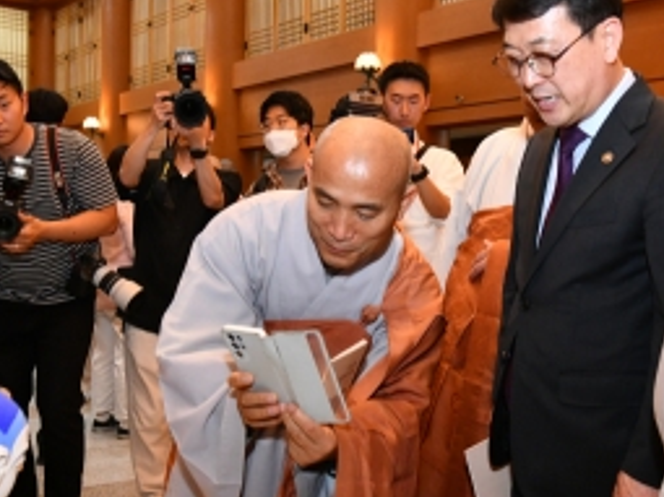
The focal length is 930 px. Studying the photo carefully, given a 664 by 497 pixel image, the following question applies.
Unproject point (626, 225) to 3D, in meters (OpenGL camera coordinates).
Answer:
(0.47, 0.04, -1.45)

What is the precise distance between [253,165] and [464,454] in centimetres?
790

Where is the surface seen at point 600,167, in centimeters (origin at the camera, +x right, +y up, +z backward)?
(44, 13, -150)

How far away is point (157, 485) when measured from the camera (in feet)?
10.9

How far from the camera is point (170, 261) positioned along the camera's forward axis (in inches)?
129

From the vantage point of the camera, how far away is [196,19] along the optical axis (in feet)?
34.9

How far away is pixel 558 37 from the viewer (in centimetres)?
154

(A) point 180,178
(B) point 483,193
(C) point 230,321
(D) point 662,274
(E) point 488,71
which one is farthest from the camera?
(E) point 488,71

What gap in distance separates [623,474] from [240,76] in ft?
27.7

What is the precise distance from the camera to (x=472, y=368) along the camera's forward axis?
2.13 m

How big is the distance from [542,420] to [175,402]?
0.63 metres

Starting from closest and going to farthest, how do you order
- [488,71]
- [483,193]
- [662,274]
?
[662,274] → [483,193] → [488,71]

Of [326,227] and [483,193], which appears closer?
[326,227]

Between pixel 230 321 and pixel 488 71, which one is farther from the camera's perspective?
pixel 488 71

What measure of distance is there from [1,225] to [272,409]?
139 cm

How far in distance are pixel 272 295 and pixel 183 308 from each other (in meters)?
0.16

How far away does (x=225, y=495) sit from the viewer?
1.60 meters

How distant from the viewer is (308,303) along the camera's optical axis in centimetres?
171

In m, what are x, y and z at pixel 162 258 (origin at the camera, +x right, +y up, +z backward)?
(-0.59, -0.04, -3.28)

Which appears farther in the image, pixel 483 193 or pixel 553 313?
pixel 483 193

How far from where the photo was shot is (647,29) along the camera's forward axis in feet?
19.1

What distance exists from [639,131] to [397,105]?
1997 millimetres

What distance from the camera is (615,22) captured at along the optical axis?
157cm
